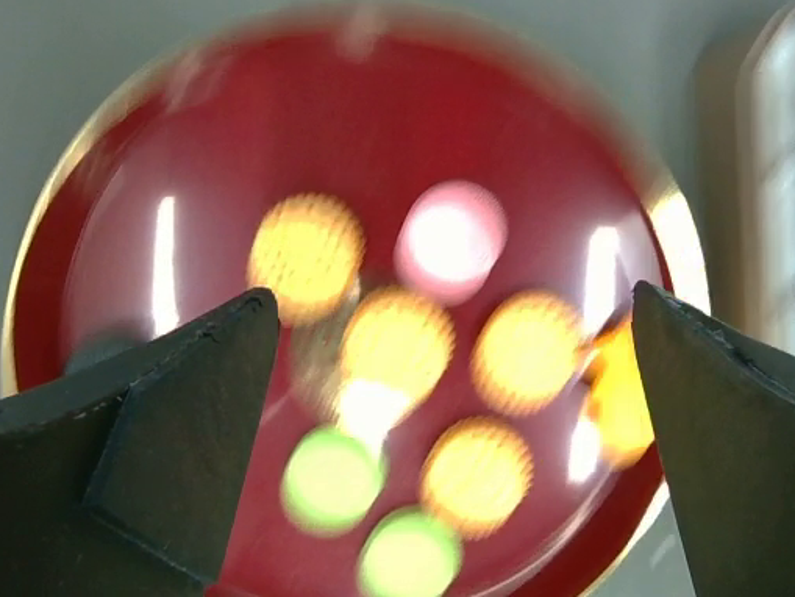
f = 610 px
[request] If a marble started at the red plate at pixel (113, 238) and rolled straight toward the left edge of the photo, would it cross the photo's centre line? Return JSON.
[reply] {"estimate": "no"}
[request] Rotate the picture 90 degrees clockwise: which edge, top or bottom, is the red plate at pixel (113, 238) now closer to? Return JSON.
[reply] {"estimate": "top"}
